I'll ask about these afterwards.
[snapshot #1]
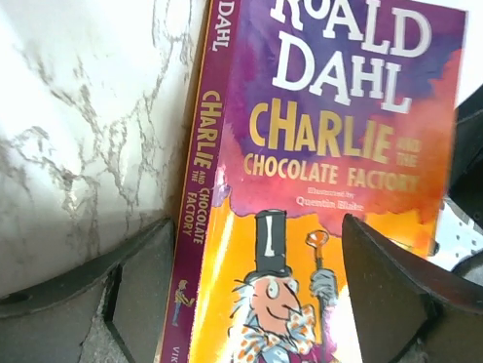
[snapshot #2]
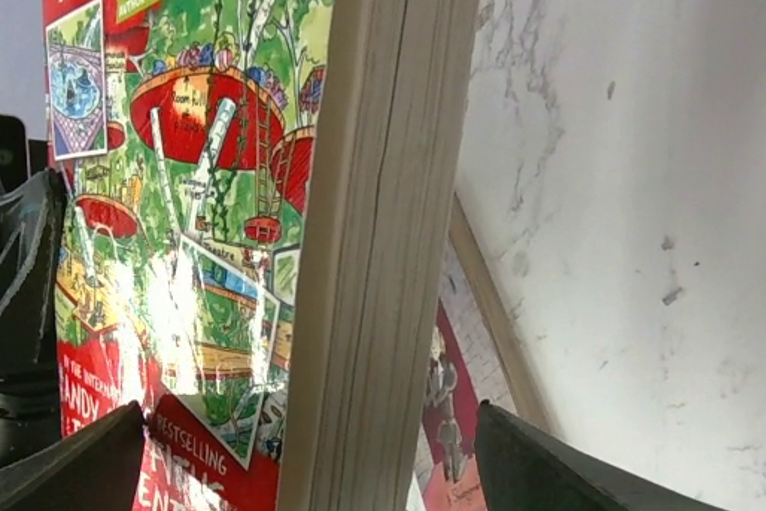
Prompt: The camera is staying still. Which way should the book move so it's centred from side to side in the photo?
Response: right

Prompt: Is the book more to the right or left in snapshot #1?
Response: right

